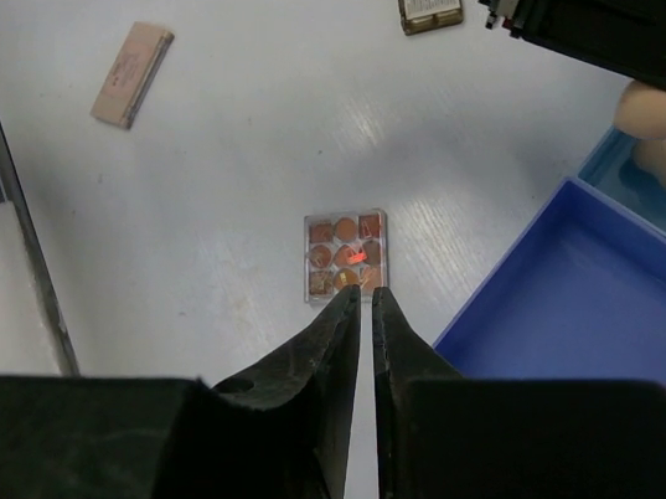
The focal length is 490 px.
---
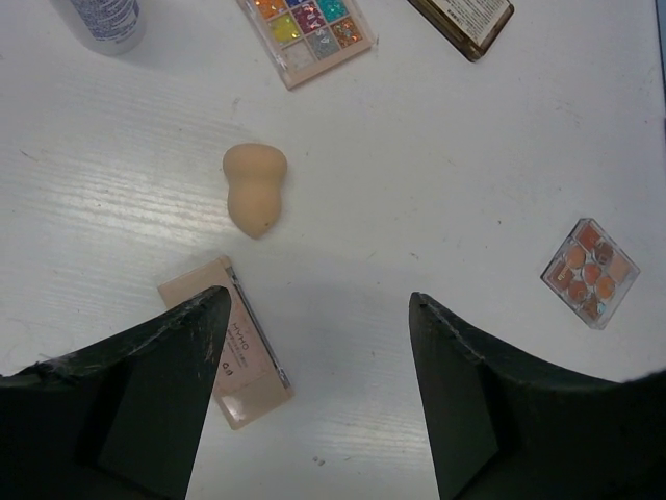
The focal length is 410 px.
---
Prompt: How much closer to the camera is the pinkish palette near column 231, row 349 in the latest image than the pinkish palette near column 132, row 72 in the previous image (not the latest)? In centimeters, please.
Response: 21.0cm

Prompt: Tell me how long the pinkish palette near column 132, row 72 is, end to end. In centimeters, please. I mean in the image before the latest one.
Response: 10.9cm

